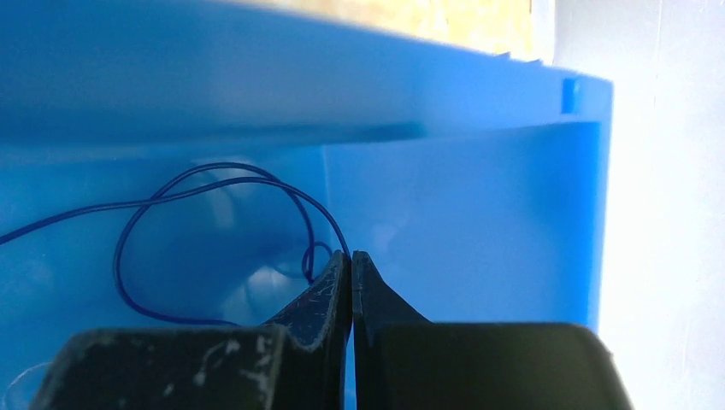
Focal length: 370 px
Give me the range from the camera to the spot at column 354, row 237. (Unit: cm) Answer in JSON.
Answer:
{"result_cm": 16.7}
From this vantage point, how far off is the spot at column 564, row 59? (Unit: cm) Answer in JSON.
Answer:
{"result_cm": 34.5}
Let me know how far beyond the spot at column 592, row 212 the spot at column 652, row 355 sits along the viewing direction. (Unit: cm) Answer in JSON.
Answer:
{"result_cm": 24.3}
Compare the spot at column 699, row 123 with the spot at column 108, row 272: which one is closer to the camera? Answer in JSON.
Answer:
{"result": "spot at column 108, row 272"}
